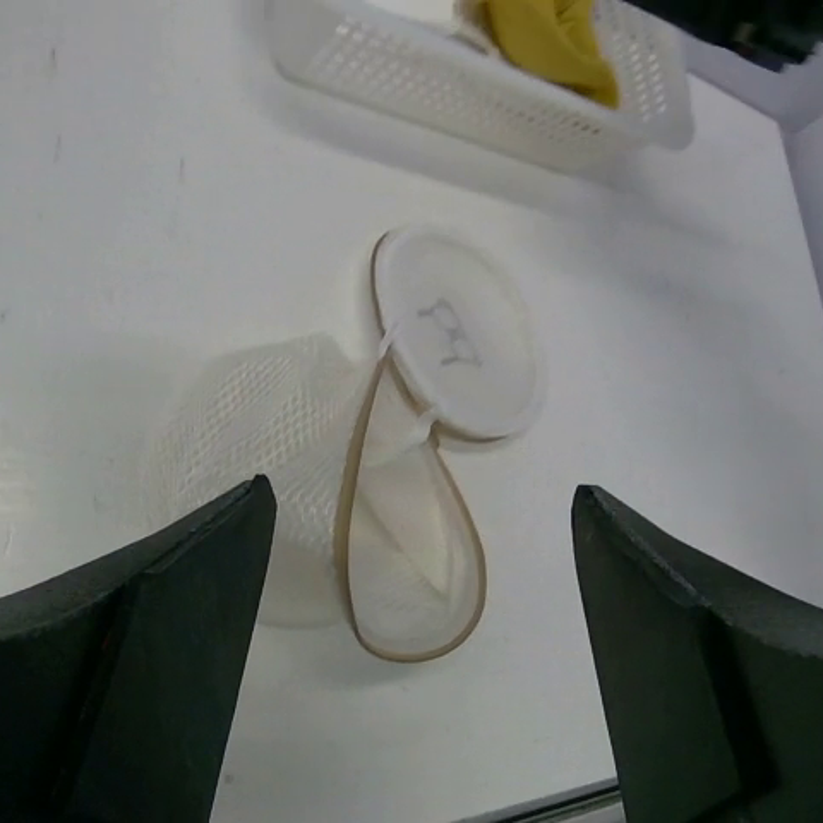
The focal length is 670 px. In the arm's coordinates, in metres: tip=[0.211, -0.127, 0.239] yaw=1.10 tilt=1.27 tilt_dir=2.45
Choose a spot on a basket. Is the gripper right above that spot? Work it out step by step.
Basket: pixel (350, 50)
Spot straight below the gripper: (175, 571)
Offset right in the image ≈ 0.048 m
Offset up in the image ≈ 0.313 m
Image right, in the arm's axes = (cos(yaw), sin(yaw)) = (cos(1.10), sin(1.10)) = (0.454, 0.891)
Image up, in the arm's axes = (-sin(yaw), cos(yaw)) = (-0.891, 0.454)
Move = offset right * image right + offset up * image up = 0.048 * (0.454, 0.891) + 0.313 * (-0.891, 0.454) = (-0.257, 0.185) m
New position = tip + move = (0.211, -0.127) + (-0.257, 0.185) = (-0.046, 0.058) m
Distance to move = sqrt((-0.257)^2 + 0.185^2) = 0.317 m
Lined up (within 0.02 m)? 0.317 >= 0.02, so no
